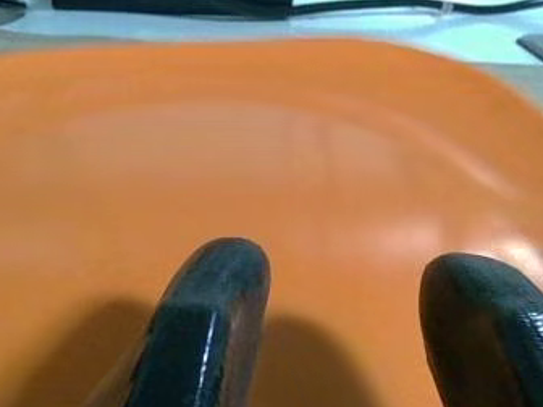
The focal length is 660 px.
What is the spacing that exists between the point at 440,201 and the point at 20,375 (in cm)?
11.0

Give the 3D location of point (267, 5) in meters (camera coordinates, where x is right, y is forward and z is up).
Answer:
(-0.002, 0.381, 0.115)

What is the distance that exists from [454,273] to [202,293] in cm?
3.5

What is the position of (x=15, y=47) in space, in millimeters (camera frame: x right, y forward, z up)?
(-114, 293, 69)

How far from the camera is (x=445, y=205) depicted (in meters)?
0.169

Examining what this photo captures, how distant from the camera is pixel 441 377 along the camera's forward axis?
90mm

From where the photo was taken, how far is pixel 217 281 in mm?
81

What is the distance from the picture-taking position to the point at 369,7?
406 mm

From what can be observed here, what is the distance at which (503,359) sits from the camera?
2.74 inches

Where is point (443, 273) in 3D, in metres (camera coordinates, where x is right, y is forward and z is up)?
(0.024, 0.092, -0.010)

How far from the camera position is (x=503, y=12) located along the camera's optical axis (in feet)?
1.460

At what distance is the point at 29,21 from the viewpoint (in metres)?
0.327

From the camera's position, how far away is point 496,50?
14.61 inches

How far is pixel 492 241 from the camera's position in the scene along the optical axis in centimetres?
15.9
